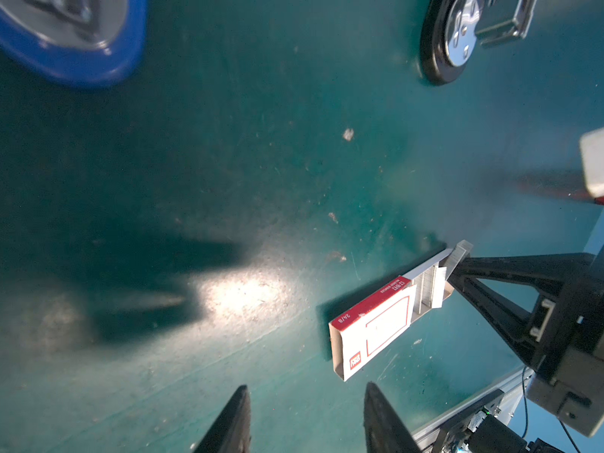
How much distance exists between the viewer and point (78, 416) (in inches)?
3.86

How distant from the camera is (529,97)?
207 millimetres

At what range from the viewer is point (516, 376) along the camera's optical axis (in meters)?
0.451

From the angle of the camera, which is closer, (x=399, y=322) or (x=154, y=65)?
(x=154, y=65)

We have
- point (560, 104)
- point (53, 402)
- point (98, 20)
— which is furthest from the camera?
point (560, 104)

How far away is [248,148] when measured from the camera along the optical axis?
104mm

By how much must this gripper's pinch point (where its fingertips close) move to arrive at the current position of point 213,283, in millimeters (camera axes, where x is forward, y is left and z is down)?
(21, 40, -31)

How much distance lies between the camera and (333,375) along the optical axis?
17.5cm

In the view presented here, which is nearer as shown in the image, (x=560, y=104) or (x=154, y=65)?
(x=154, y=65)

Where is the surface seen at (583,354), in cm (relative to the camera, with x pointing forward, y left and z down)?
(12.1, -14.2, 6.0)

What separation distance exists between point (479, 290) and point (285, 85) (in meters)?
0.183

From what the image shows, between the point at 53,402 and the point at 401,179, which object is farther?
the point at 401,179

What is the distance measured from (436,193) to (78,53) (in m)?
0.189

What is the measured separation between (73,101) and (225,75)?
4.5cm

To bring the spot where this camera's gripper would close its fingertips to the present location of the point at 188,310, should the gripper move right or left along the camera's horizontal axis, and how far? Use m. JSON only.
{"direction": "left", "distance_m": 0.050}

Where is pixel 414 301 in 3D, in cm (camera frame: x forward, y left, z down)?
(18.1, -8.3, 5.1)

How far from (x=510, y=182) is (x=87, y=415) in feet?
1.071

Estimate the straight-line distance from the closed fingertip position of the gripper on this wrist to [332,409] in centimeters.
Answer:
12.4

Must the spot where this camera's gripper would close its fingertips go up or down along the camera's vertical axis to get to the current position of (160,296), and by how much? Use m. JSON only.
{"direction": "up", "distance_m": 0.029}

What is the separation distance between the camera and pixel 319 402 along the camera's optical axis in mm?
176

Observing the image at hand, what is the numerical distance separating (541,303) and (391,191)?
0.361 ft

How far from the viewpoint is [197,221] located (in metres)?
0.102

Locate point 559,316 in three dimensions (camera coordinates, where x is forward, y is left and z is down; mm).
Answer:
(137, -145, 47)

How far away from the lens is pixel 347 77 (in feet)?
0.389

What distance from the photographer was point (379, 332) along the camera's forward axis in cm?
16.3

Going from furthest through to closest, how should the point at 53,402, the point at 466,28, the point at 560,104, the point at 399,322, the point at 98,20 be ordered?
the point at 560,104 → the point at 399,322 → the point at 466,28 → the point at 53,402 → the point at 98,20

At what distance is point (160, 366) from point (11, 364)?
4.5 centimetres
